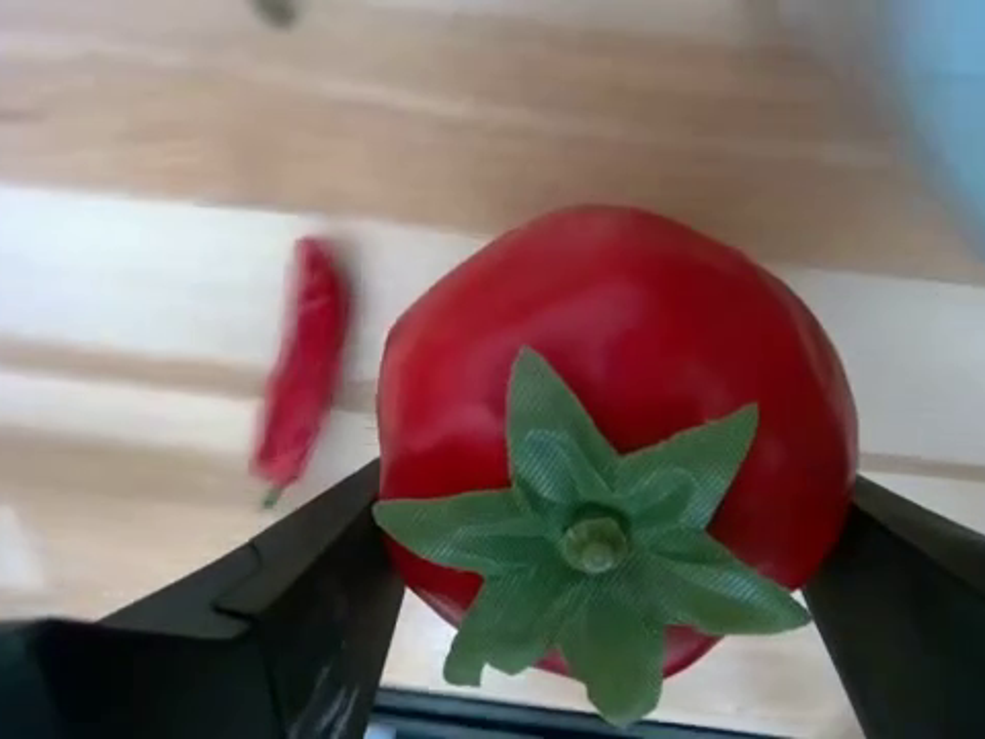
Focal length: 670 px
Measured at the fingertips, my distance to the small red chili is 68 mm.
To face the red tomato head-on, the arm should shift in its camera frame up.
